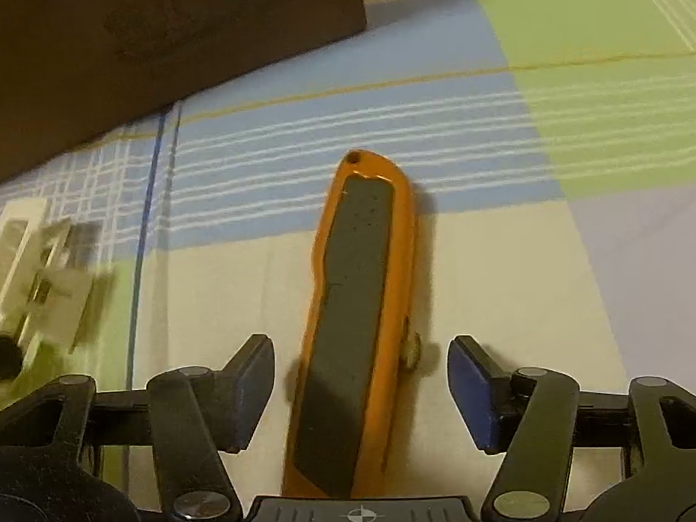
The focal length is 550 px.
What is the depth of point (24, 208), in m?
0.196
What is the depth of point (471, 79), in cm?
24.2
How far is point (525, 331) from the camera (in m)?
0.172
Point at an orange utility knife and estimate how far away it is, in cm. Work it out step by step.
Position in the image: (356, 345)
Edge pixels: (308, 320), (409, 334)
Span in pixels = sqrt((409 - 308)^2 + (334 - 320)^2) = 102 px
True span: about 2.8 cm
Distance from the camera = focal length * true span / span in pixels = 550 * 2.8 / 102 = 15.1 cm
